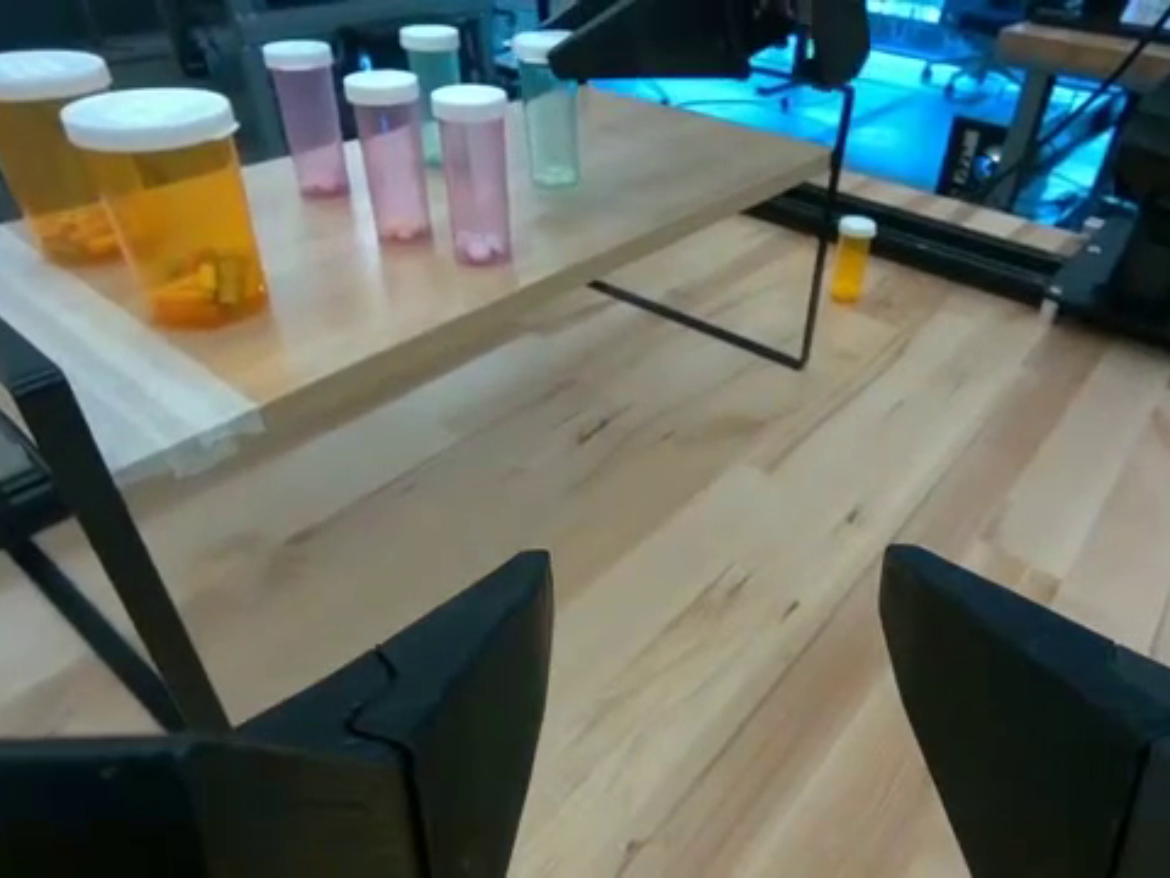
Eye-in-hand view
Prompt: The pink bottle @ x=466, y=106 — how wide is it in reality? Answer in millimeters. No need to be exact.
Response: 22

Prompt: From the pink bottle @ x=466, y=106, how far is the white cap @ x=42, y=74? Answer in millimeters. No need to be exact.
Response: 139

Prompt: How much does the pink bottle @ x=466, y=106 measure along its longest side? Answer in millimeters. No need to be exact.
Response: 64

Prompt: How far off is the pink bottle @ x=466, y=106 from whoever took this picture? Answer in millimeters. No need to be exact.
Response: 273

